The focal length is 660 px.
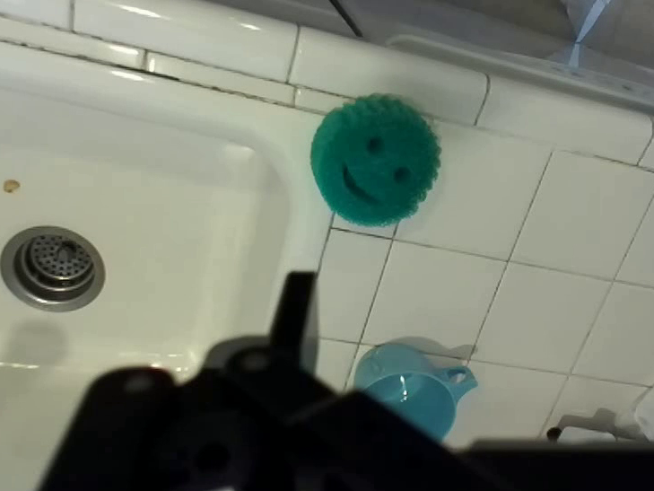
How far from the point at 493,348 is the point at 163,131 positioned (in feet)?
1.342

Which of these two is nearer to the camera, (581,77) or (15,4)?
(15,4)

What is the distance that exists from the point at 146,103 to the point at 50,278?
0.368 m

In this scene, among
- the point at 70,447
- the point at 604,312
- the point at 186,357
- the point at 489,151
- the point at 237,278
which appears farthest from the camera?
the point at 186,357

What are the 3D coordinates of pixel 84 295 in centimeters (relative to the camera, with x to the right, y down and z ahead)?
(-28.4, 5.9, 80.0)

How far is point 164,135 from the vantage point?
27.99 inches

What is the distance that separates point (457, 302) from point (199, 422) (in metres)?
0.517

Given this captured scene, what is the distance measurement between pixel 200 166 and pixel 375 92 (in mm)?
278

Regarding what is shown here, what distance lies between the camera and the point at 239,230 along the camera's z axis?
2.523 ft

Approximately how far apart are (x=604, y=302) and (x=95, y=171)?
1.787 ft

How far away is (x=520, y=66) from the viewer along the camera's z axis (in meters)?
0.615

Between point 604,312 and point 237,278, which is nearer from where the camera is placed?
point 604,312

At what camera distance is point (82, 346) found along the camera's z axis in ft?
2.724

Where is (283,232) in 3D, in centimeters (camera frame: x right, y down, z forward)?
(-3.7, -1.1, 57.7)

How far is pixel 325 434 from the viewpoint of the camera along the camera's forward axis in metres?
0.091

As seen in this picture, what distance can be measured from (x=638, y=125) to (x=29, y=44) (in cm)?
49.1

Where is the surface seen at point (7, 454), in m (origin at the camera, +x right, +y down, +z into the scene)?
(-0.342, 0.225, 0.744)

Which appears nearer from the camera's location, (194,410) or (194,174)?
(194,410)

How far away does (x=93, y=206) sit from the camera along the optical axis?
2.443 ft

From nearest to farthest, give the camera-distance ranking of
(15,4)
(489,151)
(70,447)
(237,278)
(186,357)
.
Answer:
1. (70,447)
2. (15,4)
3. (489,151)
4. (237,278)
5. (186,357)

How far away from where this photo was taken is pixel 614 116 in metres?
0.553

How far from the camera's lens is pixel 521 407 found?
67.5cm

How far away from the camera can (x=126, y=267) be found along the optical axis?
0.784 meters
